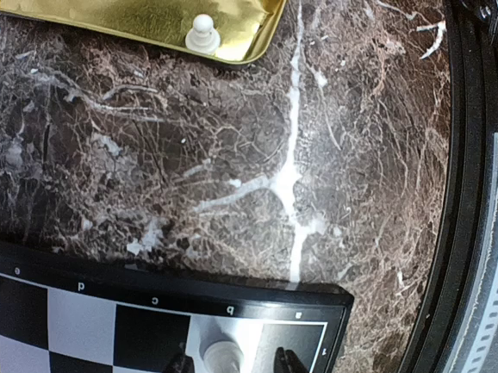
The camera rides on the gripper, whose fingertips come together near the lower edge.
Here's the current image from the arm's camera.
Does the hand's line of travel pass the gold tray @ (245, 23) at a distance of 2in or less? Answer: no
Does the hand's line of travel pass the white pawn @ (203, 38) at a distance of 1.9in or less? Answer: no
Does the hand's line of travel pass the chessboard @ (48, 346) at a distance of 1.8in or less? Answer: no
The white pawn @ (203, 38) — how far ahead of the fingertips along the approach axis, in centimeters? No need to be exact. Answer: 7cm
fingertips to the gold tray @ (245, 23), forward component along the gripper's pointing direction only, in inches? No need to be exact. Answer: 4in
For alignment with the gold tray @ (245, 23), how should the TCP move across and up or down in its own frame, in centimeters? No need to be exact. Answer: right: 1cm, up: 12cm
